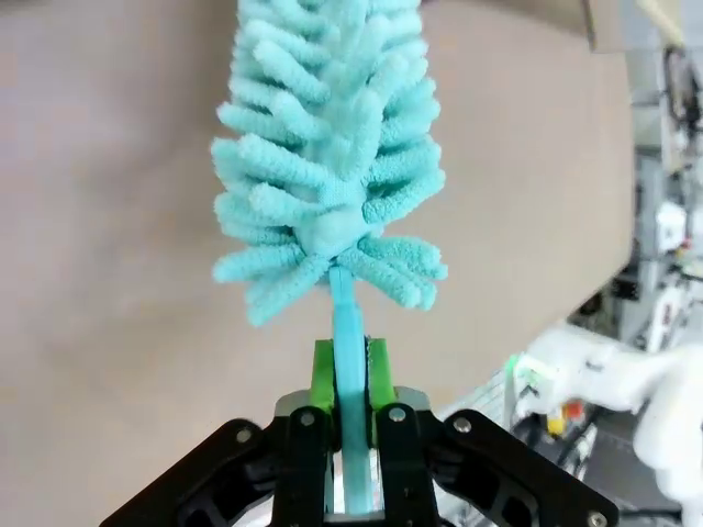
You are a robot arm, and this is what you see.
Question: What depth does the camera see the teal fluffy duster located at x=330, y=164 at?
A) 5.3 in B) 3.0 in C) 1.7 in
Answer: A) 5.3 in

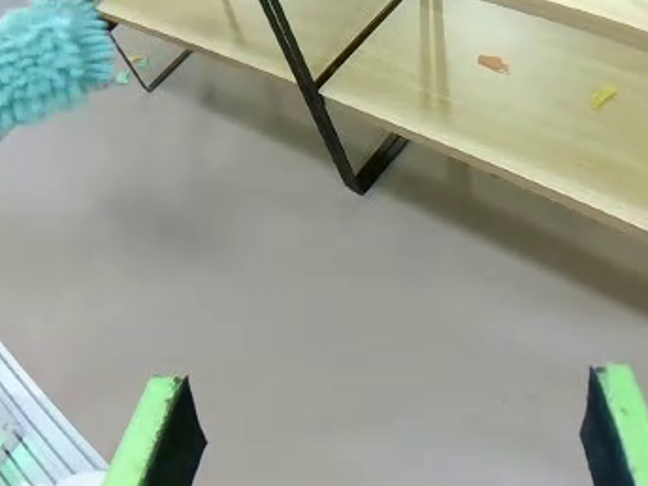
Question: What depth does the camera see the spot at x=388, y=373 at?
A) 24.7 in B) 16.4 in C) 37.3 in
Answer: A) 24.7 in

